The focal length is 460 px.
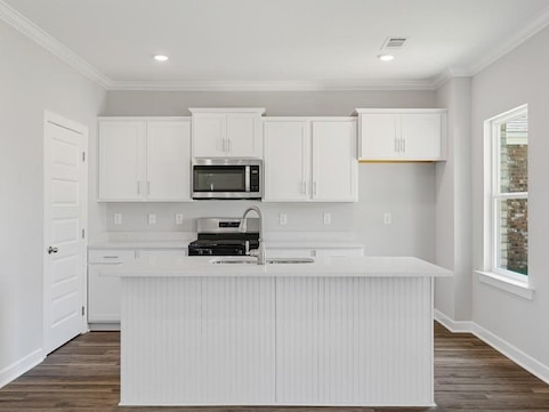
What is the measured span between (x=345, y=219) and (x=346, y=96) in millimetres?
1385

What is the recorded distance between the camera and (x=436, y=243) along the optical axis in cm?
513

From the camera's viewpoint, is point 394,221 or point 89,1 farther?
point 394,221

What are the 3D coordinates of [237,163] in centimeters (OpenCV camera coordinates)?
(-38, -44, 478)

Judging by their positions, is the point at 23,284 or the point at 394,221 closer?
the point at 23,284

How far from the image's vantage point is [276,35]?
369 cm

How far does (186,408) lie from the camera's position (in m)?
2.80

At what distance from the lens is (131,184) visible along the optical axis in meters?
4.87

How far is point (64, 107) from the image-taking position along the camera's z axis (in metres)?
4.13

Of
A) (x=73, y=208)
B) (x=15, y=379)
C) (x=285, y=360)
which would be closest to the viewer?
(x=285, y=360)

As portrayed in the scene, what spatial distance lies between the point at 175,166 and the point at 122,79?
113 centimetres

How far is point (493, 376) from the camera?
3351 millimetres

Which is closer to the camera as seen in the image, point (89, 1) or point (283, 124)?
point (89, 1)

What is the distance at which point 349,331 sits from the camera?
2798 mm

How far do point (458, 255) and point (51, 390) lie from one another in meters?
3.67

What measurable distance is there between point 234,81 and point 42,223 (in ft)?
8.02

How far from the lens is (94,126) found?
15.7 feet

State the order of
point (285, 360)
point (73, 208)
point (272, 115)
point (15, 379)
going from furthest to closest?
point (272, 115) > point (73, 208) > point (15, 379) > point (285, 360)

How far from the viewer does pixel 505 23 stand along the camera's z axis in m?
3.42

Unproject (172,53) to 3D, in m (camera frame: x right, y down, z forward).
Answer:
(-0.90, -1.36, 4.12)

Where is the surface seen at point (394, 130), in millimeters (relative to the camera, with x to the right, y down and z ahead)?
(1244, -782, 4779)

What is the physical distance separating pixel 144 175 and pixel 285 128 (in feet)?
5.14

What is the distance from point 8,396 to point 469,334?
153 inches
